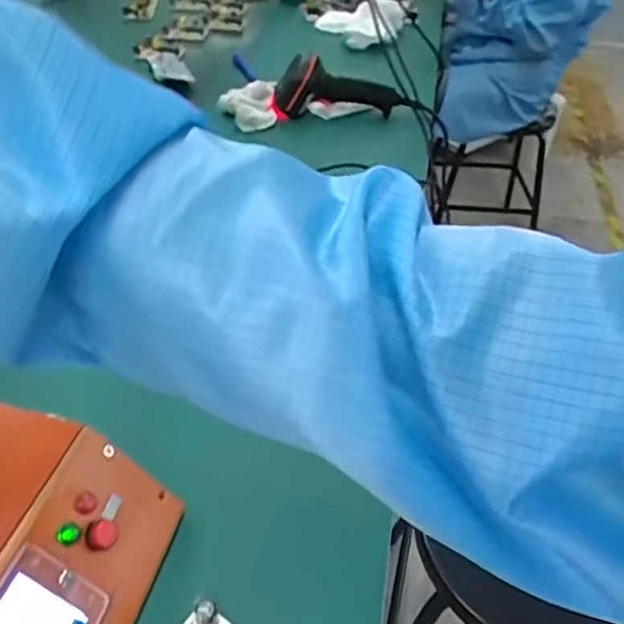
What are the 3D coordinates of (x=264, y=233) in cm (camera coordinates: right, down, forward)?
(-1.6, -2.6, 20.2)

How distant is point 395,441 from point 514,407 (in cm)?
4.2

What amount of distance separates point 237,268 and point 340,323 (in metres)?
0.039

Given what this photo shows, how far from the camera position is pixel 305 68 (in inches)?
31.73

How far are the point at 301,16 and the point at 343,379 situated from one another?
3.803 feet

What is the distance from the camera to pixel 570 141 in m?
2.239

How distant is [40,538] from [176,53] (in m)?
0.946

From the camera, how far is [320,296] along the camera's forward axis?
19.9cm

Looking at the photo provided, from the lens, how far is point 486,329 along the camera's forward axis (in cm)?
21.0

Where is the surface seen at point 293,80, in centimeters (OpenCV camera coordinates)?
(-2.5, -31.6, 81.9)

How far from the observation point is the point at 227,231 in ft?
0.658

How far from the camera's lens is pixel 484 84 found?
1.300 m

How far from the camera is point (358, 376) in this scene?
0.203 meters

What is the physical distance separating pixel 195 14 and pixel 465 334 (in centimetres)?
115.7

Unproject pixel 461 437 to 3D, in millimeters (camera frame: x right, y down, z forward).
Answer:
(52, 43, 209)

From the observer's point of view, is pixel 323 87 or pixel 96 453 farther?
pixel 323 87

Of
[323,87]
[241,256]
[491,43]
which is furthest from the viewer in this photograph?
[491,43]

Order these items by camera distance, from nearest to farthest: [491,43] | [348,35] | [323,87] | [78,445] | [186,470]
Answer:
[78,445] < [186,470] < [323,87] < [348,35] < [491,43]

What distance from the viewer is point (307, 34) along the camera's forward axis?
1.156 m

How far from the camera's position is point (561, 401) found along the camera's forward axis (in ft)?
0.644

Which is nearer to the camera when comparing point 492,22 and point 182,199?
point 182,199

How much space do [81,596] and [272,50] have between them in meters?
1.210
